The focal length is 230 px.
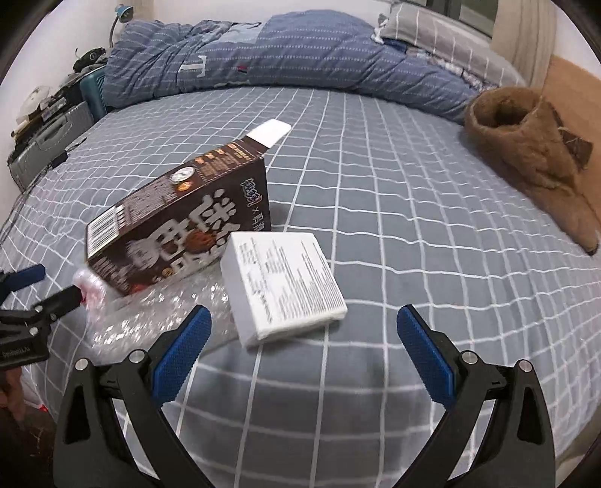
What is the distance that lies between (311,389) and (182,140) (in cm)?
46.7

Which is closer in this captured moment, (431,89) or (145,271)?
(145,271)

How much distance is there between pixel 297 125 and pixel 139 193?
1.233ft

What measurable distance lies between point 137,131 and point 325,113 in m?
0.499

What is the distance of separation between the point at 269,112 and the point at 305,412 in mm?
560

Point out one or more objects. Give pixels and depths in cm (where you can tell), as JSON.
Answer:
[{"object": "white box", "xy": [281, 285], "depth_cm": 14.2}, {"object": "bubble wrap", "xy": [157, 318], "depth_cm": 13.3}, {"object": "carton", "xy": [180, 222], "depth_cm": 14.1}, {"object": "brown fleece garment", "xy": [533, 157]}]

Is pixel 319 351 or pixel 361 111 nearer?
pixel 319 351

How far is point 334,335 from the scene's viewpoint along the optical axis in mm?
171

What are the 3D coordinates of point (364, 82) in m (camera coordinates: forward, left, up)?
(0.571, -0.182, 0.503)

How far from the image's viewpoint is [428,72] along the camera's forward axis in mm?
502

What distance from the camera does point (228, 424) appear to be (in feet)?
0.388

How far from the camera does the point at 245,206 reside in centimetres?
17.8

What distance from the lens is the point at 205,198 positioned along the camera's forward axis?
14.5 centimetres

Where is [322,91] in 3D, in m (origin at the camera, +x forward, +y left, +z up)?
(0.621, -0.051, 0.490)

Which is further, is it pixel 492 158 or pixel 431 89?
pixel 431 89

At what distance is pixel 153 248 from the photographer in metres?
0.137

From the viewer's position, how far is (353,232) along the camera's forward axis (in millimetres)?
235

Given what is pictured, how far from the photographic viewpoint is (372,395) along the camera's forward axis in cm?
13.9
